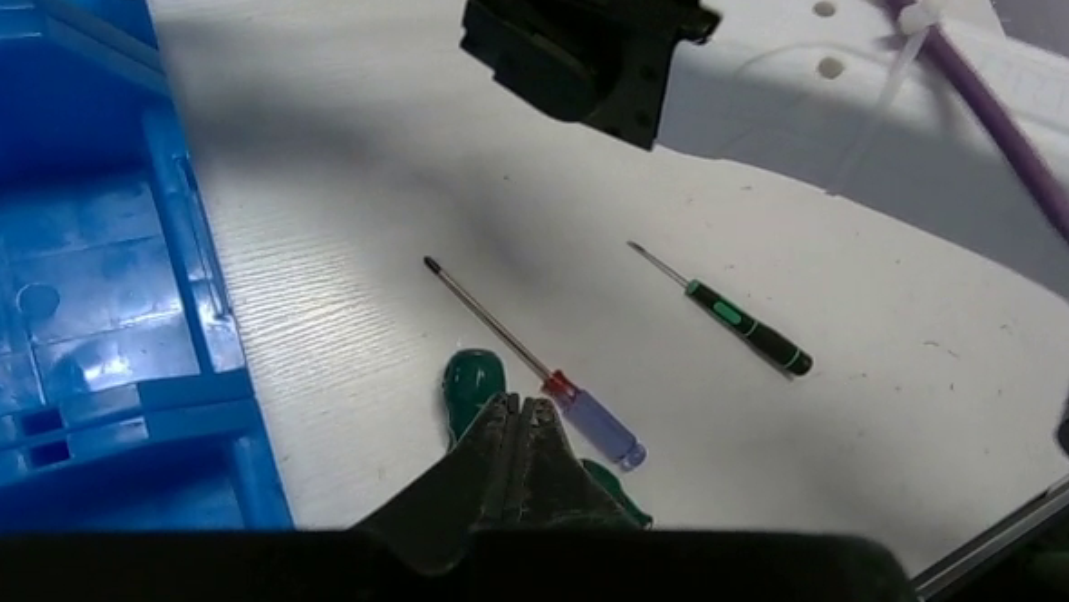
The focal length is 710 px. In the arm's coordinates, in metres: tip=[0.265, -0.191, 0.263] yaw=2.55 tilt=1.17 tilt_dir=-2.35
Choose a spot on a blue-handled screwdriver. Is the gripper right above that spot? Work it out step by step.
Blue-handled screwdriver: pixel (600, 423)
Spot straight below the gripper: (355, 472)
Gap right in the picture ≈ 0.136 m
Gap up in the picture ≈ 0.031 m
Picture right, in the arm's axes = (cos(yaw), sin(yaw)) = (cos(2.55), sin(2.55)) = (-0.830, 0.558)
Picture up, in the arm's axes = (-sin(yaw), cos(yaw)) = (-0.558, -0.830)
Move = gap right · picture right + gap up · picture up = 0.136 · (-0.830, 0.558) + 0.031 · (-0.558, -0.830) = (-0.130, 0.050) m
Goal = tip + move = (0.265, -0.191) + (-0.130, 0.050) = (0.135, -0.141) m
Distance to move = √((-0.130)² + 0.050²) = 0.139 m
Lined up (within 0.02 m)? 0.139 ≥ 0.02, so no
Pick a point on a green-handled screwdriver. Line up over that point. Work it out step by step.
Green-handled screwdriver: pixel (468, 385)
Spot straight below the gripper: (355, 472)
Gap right in the picture ≈ 0.051 m
Gap up in the picture ≈ 0.045 m
Picture right, in the arm's axes = (cos(yaw), sin(yaw)) = (cos(2.55), sin(2.55)) = (-0.830, 0.558)
Picture up, in the arm's axes = (-sin(yaw), cos(yaw)) = (-0.558, -0.830)
Move = gap right · picture right + gap up · picture up = 0.051 · (-0.830, 0.558) + 0.045 · (-0.558, -0.830) = (-0.067, -0.009) m
Goal = tip + move = (0.265, -0.191) + (-0.067, -0.009) = (0.198, -0.200) m
Distance to move = √((-0.067)² + (-0.009)²) = 0.068 m
Lined up before the move (within 0.02 m)? 0.068 ≥ 0.02, so no
